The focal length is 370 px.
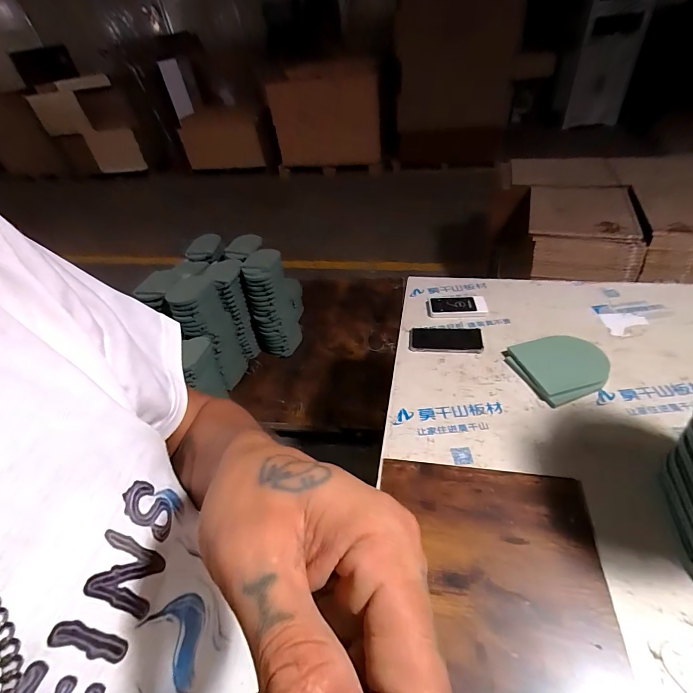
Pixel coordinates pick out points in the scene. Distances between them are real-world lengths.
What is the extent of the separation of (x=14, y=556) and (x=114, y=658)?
6.9 cm

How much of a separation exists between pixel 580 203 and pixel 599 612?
4.104 ft

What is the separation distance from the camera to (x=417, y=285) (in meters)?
1.069

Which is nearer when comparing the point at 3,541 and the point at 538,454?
the point at 3,541

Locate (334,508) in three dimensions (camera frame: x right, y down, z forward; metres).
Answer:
(-0.004, 0.053, 0.120)

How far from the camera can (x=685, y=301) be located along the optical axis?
2.891 feet

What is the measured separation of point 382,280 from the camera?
7.427 feet

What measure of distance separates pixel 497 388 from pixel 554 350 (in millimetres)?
165

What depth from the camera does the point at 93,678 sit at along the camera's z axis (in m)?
0.159

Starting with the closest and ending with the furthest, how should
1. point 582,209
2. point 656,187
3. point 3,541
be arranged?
1. point 3,541
2. point 582,209
3. point 656,187

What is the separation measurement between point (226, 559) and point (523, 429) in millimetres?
705

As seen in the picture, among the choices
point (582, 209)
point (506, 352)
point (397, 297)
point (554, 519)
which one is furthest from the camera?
point (397, 297)

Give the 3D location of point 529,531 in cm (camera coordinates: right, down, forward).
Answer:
(28.3, 28.6, 56.9)

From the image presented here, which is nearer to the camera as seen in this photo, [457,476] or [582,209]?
[457,476]

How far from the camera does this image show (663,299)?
0.897 m

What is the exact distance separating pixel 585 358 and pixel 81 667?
888 millimetres

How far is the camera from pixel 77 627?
15.6 cm

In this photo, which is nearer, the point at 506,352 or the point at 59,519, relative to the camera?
the point at 59,519

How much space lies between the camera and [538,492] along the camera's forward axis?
611 mm

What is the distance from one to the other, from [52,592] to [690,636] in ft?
2.247

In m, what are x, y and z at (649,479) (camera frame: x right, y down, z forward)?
(0.500, 0.219, 0.606)

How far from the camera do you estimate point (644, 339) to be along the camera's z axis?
0.830 metres

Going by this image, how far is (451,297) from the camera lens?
39.70 inches
